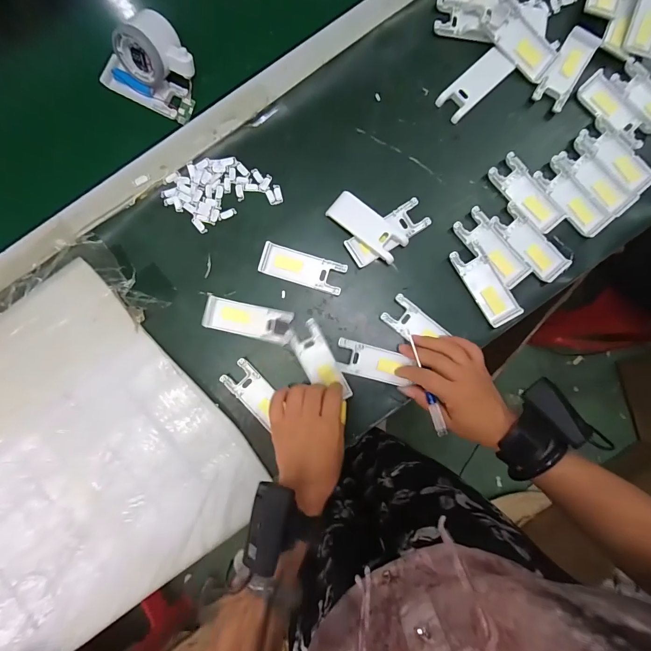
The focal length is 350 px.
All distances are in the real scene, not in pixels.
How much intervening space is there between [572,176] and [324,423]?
16.93 inches

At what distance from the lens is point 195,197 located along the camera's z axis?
1.462ft

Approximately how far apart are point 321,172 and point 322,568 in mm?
537

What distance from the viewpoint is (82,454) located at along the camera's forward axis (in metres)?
0.427

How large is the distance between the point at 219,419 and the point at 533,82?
577 millimetres

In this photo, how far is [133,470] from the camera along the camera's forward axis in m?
0.426

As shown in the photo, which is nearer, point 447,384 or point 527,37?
point 447,384

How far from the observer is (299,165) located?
44.9 cm

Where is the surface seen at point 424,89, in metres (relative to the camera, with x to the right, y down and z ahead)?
(0.126, -0.300, 0.449)

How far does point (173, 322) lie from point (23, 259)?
195 mm

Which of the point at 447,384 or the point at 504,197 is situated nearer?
the point at 447,384

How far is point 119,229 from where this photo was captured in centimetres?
44.0

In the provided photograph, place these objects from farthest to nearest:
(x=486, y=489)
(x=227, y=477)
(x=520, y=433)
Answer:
(x=486, y=489), (x=227, y=477), (x=520, y=433)

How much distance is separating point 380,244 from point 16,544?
572 mm

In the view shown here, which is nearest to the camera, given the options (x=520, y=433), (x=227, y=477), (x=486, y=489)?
(x=520, y=433)

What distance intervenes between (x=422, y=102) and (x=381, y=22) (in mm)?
109

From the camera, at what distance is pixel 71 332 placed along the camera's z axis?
418mm

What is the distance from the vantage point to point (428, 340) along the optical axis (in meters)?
0.427

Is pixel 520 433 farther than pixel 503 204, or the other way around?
pixel 503 204

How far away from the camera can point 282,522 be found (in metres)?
0.310

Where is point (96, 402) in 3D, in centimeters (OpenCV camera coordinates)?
(-27.4, 9.3, 42.2)

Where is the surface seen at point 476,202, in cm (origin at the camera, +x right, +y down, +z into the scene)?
(18.9, -15.5, 44.3)

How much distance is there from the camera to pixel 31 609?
0.421 metres
